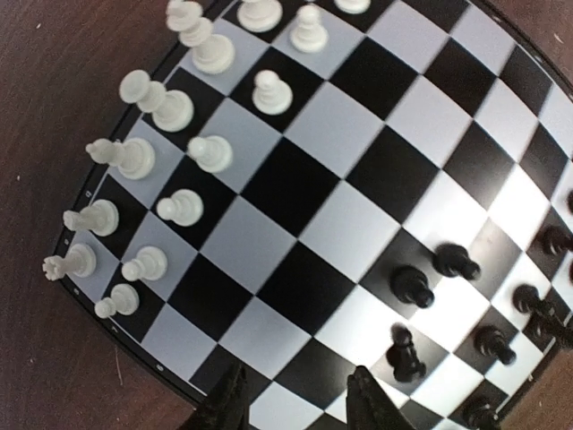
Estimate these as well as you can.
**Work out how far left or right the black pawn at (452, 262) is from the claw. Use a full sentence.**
To be in line with the black pawn at (452, 262), the fingertips should slide 6.5 cm right.

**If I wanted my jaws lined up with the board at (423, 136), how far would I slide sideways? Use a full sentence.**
Laterally, the board at (423, 136) lies away from the gripper tips by 5.5 cm right.

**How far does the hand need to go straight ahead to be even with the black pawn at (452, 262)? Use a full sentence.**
In the gripper's forward direction, the gap from the tips to the black pawn at (452, 262) measures 3.6 cm.

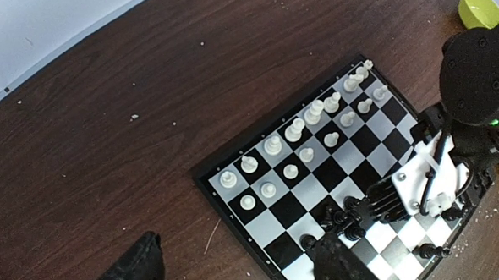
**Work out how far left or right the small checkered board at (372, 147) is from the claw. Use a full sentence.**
To be in line with the small checkered board at (372, 147), the fingertips should slide 16.2 cm right.

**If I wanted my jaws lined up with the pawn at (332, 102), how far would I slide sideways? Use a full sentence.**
Laterally, the pawn at (332, 102) lies away from the gripper tips by 11.3 cm right.

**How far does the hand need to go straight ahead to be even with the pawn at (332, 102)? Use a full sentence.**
In the gripper's forward direction, the gap from the tips to the pawn at (332, 102) measures 23.9 cm.

